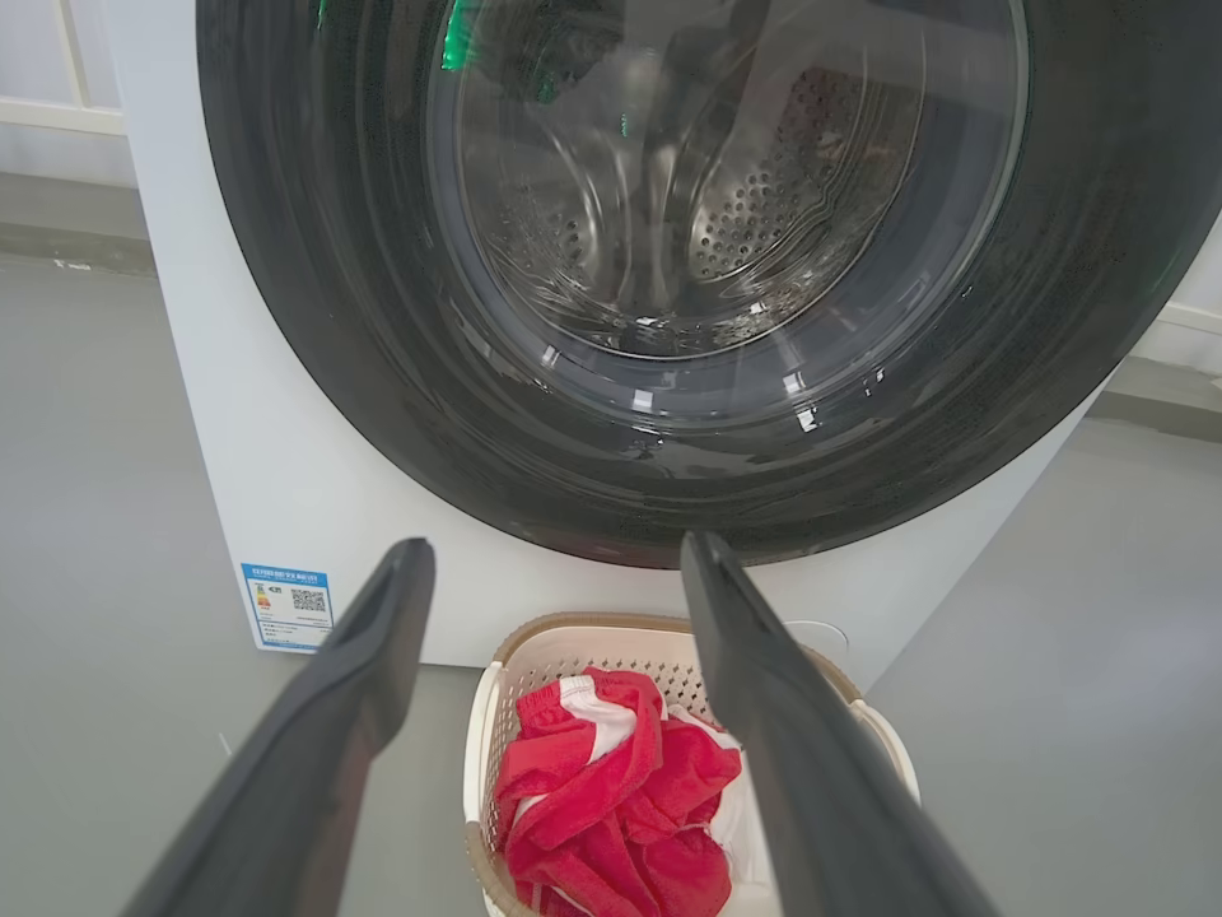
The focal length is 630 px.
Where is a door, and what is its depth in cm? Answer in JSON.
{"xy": [730, 485], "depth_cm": 44.2}
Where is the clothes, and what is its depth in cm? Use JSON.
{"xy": [605, 790], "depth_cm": 40.1}
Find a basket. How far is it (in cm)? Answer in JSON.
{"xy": [554, 636], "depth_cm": 52.4}
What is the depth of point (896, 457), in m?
0.407
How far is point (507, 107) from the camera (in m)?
0.368
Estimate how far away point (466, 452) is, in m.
0.433
